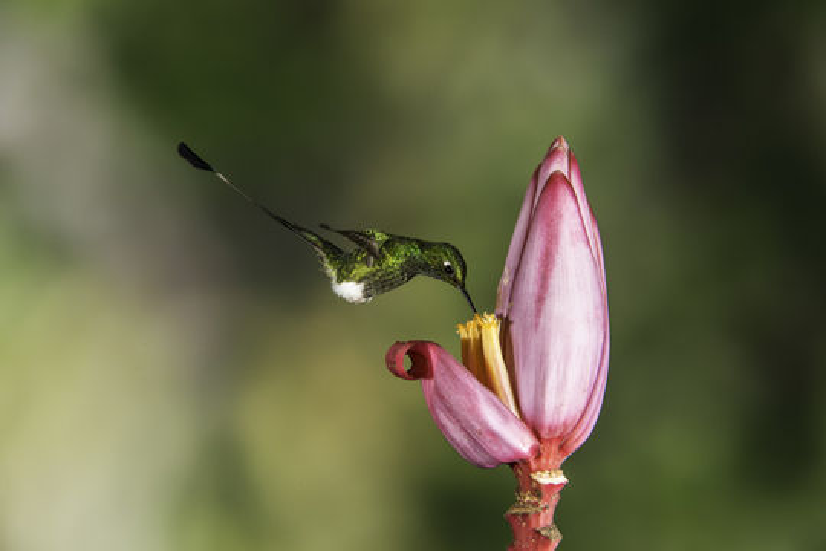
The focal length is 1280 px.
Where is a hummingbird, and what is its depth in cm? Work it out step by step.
Position in the image: (367, 253)
Edges: (178, 152), (474, 308)
Apparent size = √((474 − 178)² + (308 − 152)²) = 335 px
True size ≈ 11.0 cm
Depth = focal length × true size ÷ apparent size = 1280 × 11.0 ÷ 335 = 42.0 cm
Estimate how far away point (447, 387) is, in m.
0.349
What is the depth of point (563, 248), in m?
0.353
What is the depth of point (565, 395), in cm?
35.3
